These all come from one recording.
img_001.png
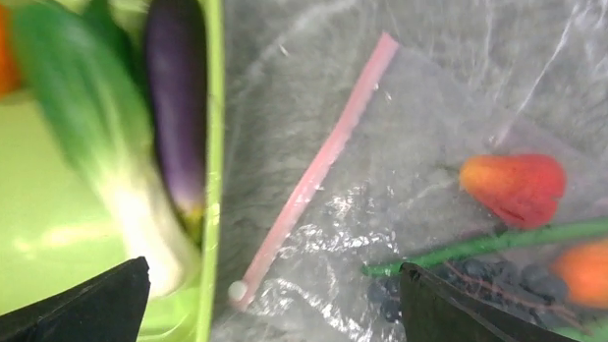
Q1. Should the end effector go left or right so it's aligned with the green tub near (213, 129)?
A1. Left

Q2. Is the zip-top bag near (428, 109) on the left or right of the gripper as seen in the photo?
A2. Right

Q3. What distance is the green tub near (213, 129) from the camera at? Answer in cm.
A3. 29.3 centimeters

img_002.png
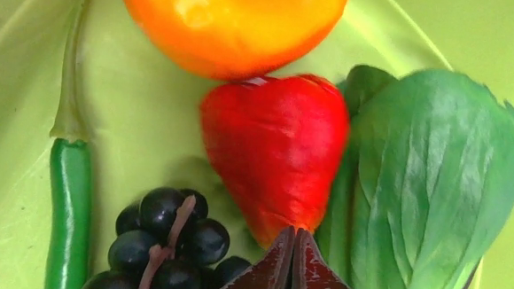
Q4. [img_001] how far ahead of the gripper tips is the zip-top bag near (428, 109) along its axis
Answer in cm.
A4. 22.7 centimeters

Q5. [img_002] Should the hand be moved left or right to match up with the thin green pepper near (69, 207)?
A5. Left

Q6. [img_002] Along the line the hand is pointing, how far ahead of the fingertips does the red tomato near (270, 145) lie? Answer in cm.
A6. 1.3 centimeters

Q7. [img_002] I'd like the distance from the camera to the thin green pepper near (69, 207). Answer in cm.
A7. 13.7 centimeters

